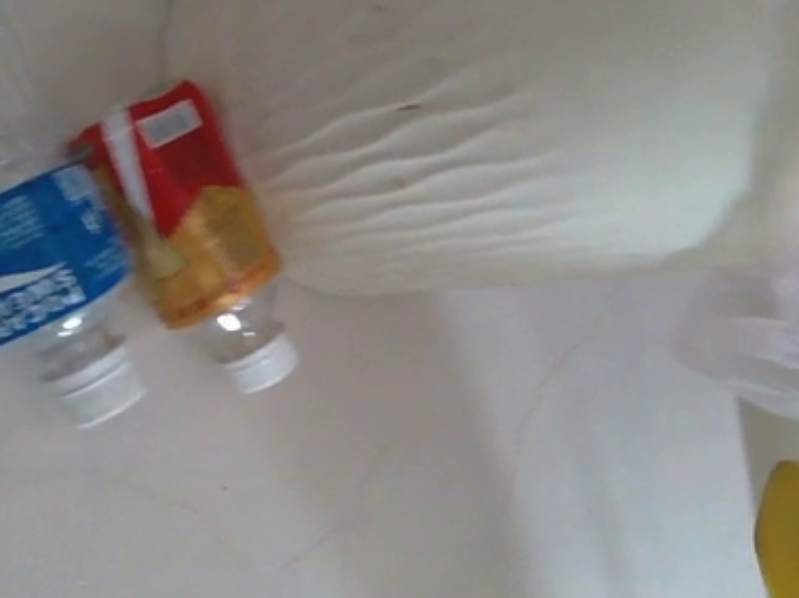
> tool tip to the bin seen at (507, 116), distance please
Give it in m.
0.177 m
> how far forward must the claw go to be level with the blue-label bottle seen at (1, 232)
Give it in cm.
17.2 cm
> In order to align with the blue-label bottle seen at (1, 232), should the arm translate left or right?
left
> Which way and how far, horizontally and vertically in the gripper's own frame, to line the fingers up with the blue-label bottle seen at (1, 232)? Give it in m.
0.114 m to the left, 0.057 m down
